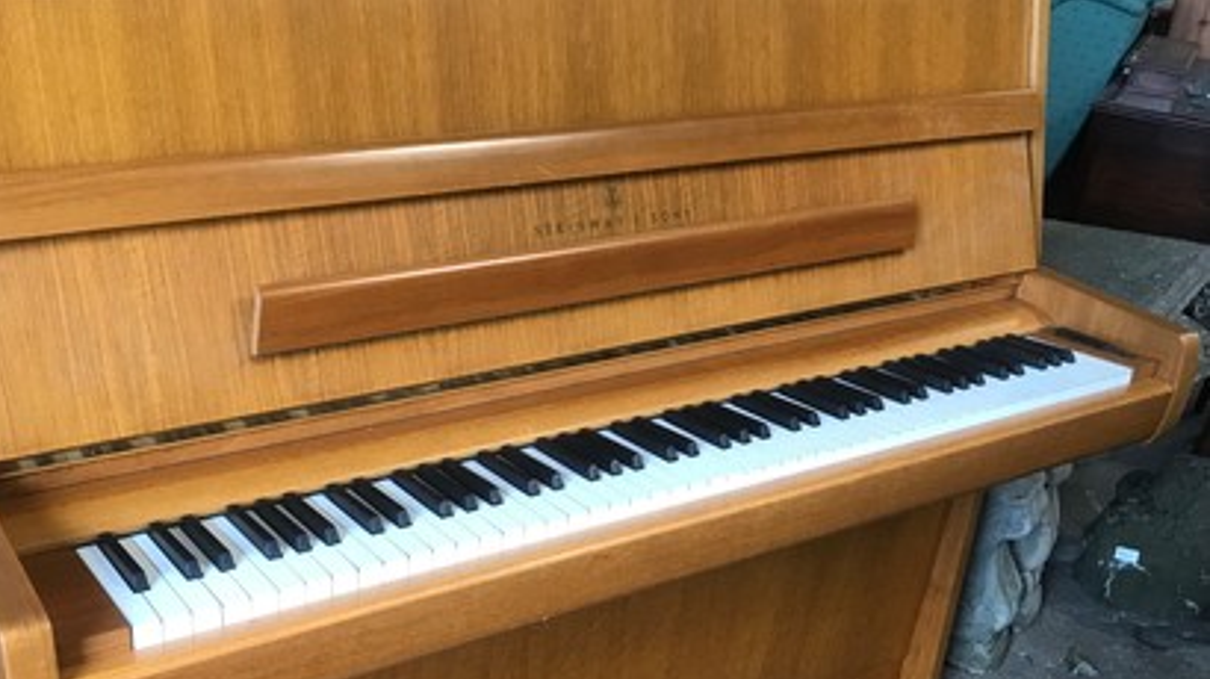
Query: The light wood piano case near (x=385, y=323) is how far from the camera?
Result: 2.26 m.
